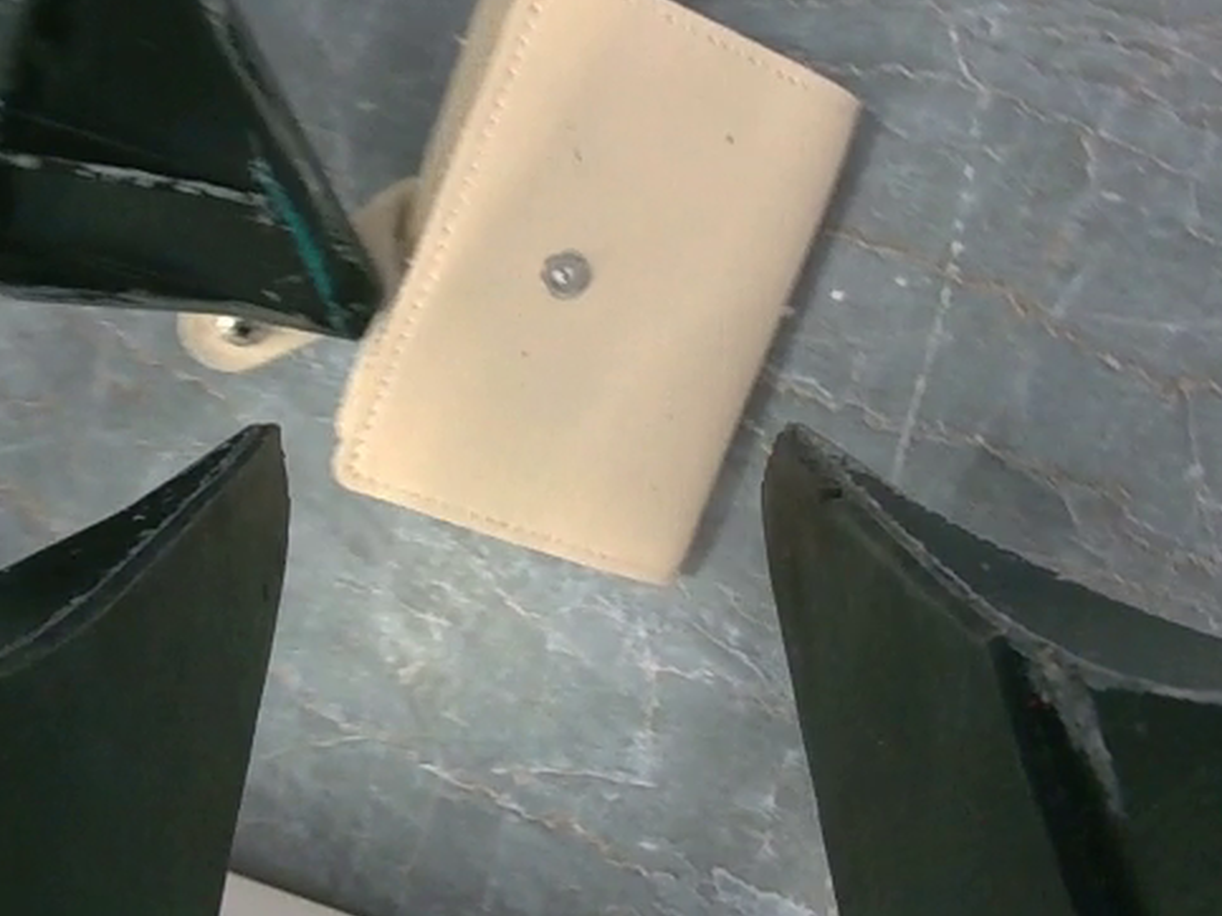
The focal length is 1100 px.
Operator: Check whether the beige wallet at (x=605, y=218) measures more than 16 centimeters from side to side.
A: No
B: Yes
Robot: A
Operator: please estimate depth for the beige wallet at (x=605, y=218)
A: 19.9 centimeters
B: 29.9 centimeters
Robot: A
